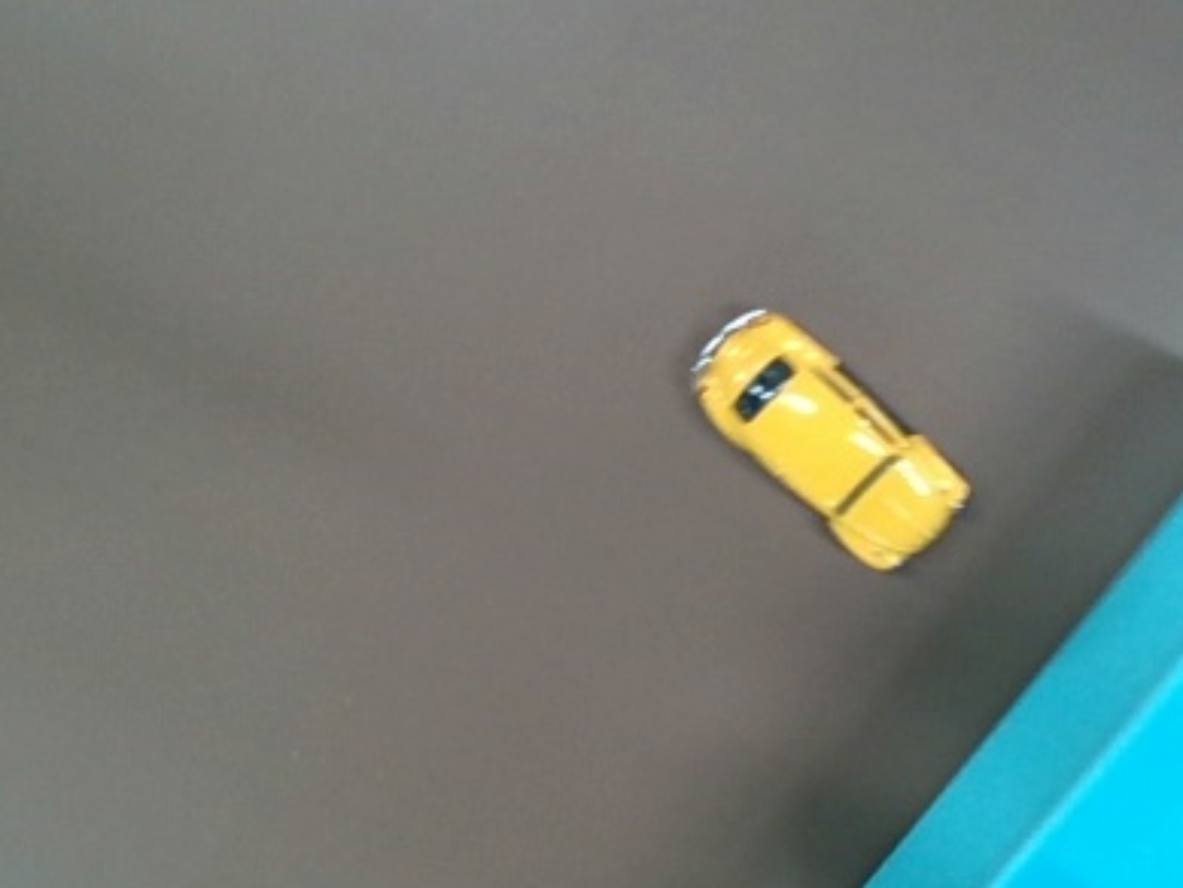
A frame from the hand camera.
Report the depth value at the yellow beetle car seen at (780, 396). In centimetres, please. 41.4
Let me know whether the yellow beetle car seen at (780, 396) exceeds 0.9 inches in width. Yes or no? yes
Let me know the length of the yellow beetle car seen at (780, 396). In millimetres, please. 107
